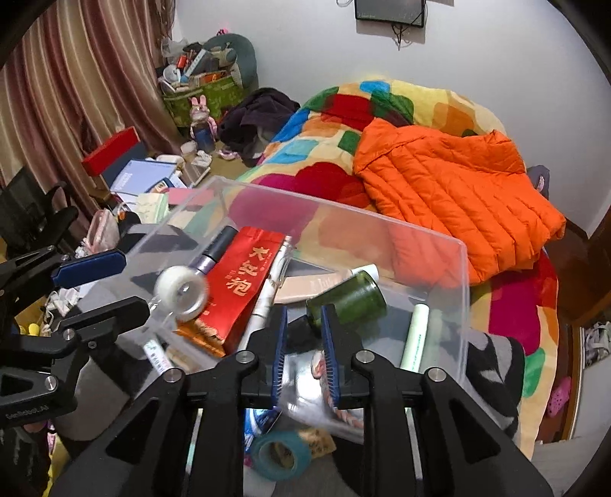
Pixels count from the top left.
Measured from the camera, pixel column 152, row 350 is seventeen centimetres away.
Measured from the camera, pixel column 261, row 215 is twenty-four centimetres away.
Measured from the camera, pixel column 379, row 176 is forty-one centimetres away.
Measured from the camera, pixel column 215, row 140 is one hundred two centimetres away.
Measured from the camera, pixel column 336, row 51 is one hundred eight centimetres away.
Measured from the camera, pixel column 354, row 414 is fourteen centimetres away.
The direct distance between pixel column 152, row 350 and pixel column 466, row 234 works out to forty-three centimetres.
